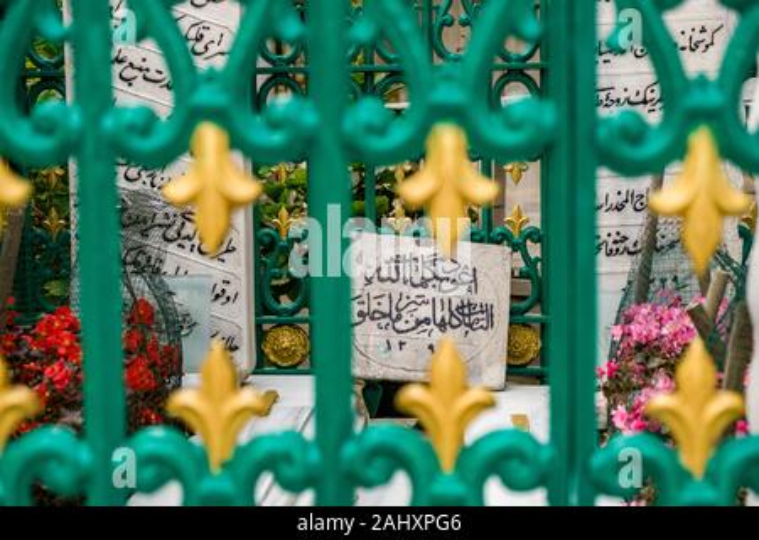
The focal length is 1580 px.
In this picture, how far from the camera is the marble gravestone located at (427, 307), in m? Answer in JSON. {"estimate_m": 3.1}
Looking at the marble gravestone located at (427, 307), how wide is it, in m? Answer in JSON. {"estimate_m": 0.3}
